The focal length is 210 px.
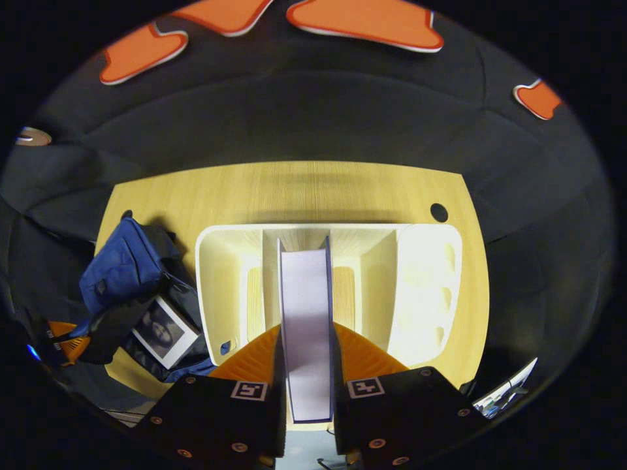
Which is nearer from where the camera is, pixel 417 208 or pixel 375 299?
pixel 375 299

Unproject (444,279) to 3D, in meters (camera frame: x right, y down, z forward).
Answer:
(0.181, 0.066, 0.240)

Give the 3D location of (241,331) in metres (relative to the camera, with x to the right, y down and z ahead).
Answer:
(-0.140, 0.218, 0.355)

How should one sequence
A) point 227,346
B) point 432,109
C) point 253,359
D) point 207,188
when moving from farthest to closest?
point 207,188, point 227,346, point 432,109, point 253,359

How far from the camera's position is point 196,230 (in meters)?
0.417

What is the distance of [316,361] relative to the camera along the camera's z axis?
4.75 inches

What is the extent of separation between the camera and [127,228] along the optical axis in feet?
0.980

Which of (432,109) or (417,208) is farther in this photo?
(417,208)

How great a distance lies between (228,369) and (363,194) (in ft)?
1.468

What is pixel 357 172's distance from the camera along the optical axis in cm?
47.1

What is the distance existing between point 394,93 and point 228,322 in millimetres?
484

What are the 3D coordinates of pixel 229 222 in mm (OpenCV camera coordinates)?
(-181, -32, 426)

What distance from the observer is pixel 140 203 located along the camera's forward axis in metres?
0.429

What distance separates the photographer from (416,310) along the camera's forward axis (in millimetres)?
244

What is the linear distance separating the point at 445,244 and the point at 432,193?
29.4cm

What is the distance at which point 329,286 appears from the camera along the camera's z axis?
140 millimetres

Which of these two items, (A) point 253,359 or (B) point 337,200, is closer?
(A) point 253,359

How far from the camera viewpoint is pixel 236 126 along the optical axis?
0.921 feet

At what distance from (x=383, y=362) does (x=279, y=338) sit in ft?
0.235

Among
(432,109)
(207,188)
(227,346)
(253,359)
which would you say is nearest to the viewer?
(253,359)

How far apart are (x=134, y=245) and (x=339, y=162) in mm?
497

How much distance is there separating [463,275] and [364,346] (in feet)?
1.483

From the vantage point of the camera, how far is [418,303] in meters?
0.245
